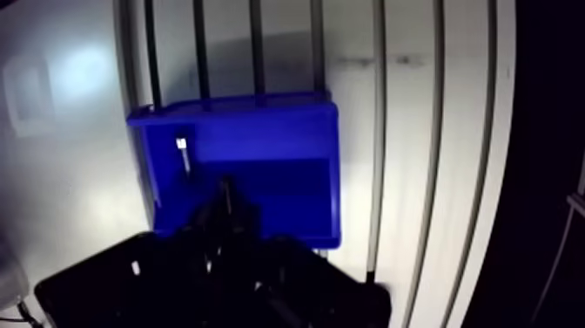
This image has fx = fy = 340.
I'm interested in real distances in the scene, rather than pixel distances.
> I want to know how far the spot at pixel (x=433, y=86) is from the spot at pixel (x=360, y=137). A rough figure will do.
~8 cm
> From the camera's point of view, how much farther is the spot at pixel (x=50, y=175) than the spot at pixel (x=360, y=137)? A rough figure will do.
~5 cm
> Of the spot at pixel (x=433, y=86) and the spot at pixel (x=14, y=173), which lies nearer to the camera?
the spot at pixel (x=433, y=86)
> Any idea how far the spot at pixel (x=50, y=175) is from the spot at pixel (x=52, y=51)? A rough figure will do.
~15 cm
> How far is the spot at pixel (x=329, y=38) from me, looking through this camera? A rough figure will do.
~25 cm
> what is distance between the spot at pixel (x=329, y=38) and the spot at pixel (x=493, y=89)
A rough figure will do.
~15 cm
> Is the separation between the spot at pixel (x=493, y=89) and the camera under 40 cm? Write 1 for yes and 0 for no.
1
